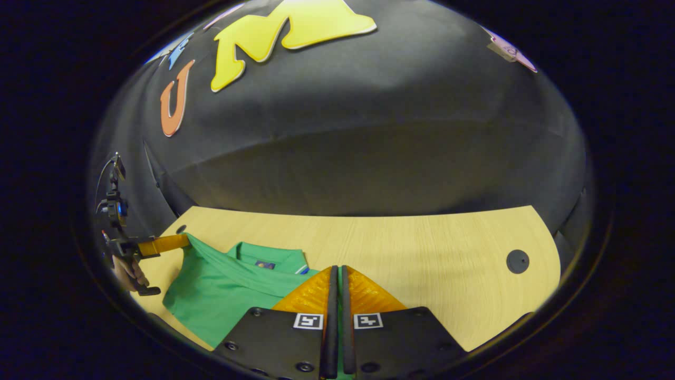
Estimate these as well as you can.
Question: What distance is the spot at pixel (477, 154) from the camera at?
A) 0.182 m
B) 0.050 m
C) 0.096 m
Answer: A

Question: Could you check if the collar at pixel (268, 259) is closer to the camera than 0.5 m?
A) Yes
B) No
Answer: A

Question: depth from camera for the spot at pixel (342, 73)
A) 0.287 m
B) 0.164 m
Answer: B

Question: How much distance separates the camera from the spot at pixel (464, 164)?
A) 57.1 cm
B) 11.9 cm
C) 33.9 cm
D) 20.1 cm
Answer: D

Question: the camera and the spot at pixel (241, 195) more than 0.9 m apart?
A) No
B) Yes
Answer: A

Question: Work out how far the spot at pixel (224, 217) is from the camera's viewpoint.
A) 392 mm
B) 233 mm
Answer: A

